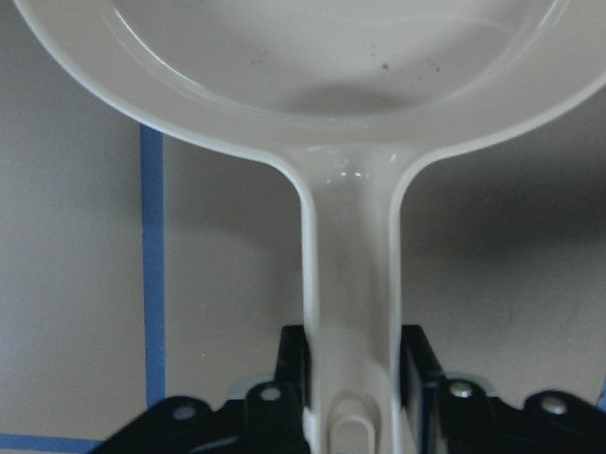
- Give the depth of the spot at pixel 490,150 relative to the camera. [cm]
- 21.5 centimeters
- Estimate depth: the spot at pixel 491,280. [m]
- 0.231 meters
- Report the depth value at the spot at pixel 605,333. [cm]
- 23.7 centimeters
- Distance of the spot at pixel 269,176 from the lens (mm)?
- 219 millimeters
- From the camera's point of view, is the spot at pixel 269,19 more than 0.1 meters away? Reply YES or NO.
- YES
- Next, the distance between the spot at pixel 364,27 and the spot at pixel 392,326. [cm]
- 11.9 centimeters
